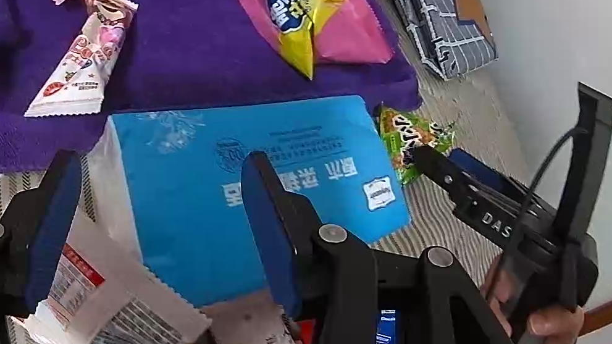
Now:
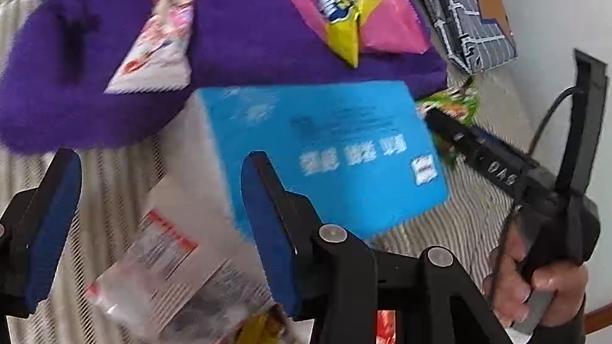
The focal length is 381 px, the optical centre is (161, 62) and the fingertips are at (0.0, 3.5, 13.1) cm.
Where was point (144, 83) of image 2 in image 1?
[62, 106]
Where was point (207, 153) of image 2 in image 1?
[120, 182]
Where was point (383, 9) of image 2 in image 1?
[341, 16]
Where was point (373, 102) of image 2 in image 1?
[319, 121]
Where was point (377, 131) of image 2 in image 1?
[322, 155]
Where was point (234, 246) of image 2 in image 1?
[140, 283]
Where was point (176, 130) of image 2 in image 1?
[100, 153]
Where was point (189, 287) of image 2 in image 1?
[97, 322]
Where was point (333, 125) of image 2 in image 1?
[266, 149]
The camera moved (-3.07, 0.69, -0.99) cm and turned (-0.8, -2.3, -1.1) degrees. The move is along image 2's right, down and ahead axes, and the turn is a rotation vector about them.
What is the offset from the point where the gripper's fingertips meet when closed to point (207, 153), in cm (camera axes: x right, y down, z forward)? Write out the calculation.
Match in image 1: (120, 182)
Lens distortion: small
With the camera's turn undone = (120, 182) rotated by (0.8, 2.3, 1.1) degrees = (133, 175)
Parallax in x = 133 − 207 = -74 px
Pixels from centre = 133 − 161 = -28 px
Depth = (focal length × move right − pixels from centre × move ahead) ÷ parallax = (381 × (-3.07) − (-28) × (-0.99)) ÷ (-74) = (-1169.67 − 27.72) ÷ (-74) = -1197.39 ÷ (-74) = 16.2 cm
Right of the camera = (x − centre x) × depth ÷ focal length = (207 − 161) × 16.2 ÷ 381 = 2.0 cm
Down from the camera = (y − centre y) × depth ÷ focal length = (153 − 62) × 16.2 ÷ 381 = 3.9 cm
From the fingertips = (right, down, depth) − fingertips = (2.0, 3.9, 16.2) − (0.0, 3.5, 13.1) = (2.0, 0.4, 3.1) cm
Is that point where the fingertips would close? no
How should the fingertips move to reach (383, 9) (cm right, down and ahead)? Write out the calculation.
Match in image 1: (341, 16)
Lens distortion: too large to triangulate
Depth ≈ 24.7 cm
Right of the camera ≈ 16.6 cm
Down from the camera ≈ -3.9 cm
From the fingertips = (right, down, depth) − fingertips = (16.6, -3.9, 24.7) − (0.0, 3.5, 13.1) = (16.6, -7.4, 11.6) cm
Is that point where the fingertips would close? no
